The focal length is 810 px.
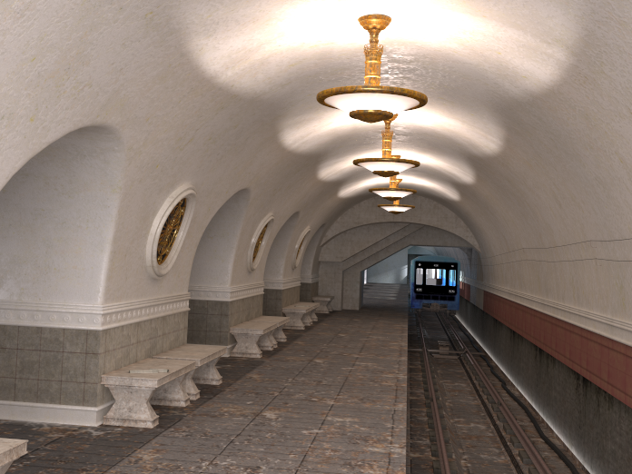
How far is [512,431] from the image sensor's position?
540 inches

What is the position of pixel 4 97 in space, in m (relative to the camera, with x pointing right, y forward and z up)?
(-2.02, 5.16, 0.91)

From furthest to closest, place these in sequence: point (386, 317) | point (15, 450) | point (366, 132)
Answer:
point (386, 317) > point (366, 132) > point (15, 450)

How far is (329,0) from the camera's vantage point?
6745mm

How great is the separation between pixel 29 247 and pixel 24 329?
0.85 metres

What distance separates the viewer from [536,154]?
10512 millimetres

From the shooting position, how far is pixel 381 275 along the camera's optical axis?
64092 mm

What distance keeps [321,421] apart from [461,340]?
19162 millimetres

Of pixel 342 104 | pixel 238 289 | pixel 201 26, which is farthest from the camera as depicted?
pixel 238 289

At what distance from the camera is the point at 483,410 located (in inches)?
647

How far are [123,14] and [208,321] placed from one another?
925 centimetres

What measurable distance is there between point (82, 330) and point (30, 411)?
1.01m

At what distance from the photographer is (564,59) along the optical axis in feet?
22.1

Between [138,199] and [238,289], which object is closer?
[138,199]

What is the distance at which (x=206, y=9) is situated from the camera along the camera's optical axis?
616cm

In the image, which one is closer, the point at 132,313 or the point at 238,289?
the point at 132,313

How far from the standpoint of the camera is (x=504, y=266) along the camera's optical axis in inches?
813

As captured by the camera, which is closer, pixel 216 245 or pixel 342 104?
pixel 342 104

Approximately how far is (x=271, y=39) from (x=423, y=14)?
1419 millimetres

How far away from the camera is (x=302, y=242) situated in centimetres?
2222

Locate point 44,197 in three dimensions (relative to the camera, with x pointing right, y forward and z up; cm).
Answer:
(-275, 805, 40)

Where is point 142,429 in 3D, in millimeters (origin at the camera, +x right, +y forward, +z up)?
(-1763, 8167, -1944)

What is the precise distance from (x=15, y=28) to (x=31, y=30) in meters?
0.15
